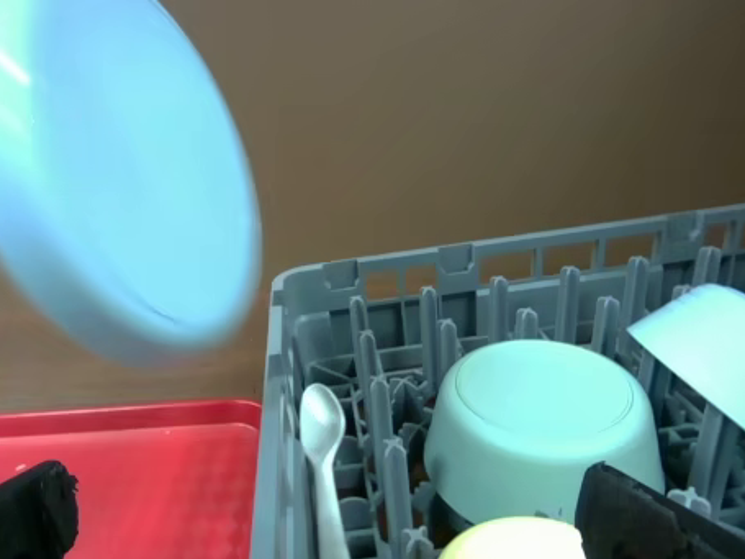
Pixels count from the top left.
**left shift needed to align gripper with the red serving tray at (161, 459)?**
yes

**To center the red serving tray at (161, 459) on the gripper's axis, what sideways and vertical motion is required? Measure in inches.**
left 4.9 in / down 8.1 in

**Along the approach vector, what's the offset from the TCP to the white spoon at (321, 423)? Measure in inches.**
7.5 in

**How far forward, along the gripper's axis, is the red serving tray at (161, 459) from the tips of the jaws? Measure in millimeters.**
234 mm

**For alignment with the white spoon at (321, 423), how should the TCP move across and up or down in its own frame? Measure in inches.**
left 0.1 in / down 5.3 in

